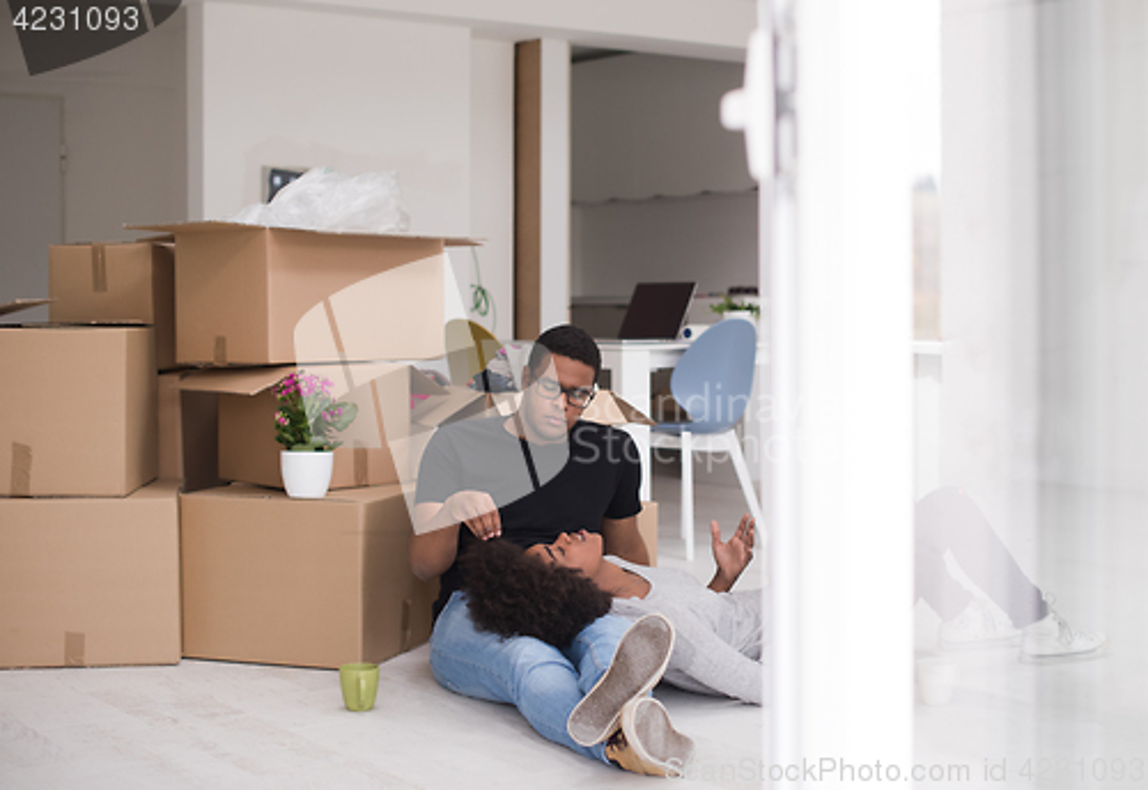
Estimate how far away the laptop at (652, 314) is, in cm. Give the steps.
Edges: (618, 337), (694, 283)
Actual span ~ 35.4 cm
Apparent span = sqrt((694 - 618)**2 + (337 - 283)**2) = 93 px
Focal length ~ 1080 px
Depth = focal length * actual span / apparent span = 1080 * 35.4 / 93 = 411.1 cm
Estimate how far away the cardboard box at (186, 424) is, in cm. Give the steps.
Edges: (187, 371), (187, 492)
Actual span ~ 28.6 cm
Apparent span = 492 - 371 = 121 px
Depth = focal length * actual span / apparent span = 1080 * 28.6 / 121 = 255.3 cm
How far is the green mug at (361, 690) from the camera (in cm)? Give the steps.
Edges: (359, 663), (359, 711)
Actual span ~ 8.9 cm
Apparent span = 711 - 663 = 48 px
Depth = focal length * actual span / apparent span = 1080 * 8.9 / 48 = 200.2 cm
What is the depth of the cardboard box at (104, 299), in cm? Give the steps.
Edges: (157, 241), (157, 369)
Actual span ~ 29.8 cm
Apparent span = 369 - 241 = 128 px
Depth = focal length * actual span / apparent span = 1080 * 29.8 / 128 = 251.4 cm
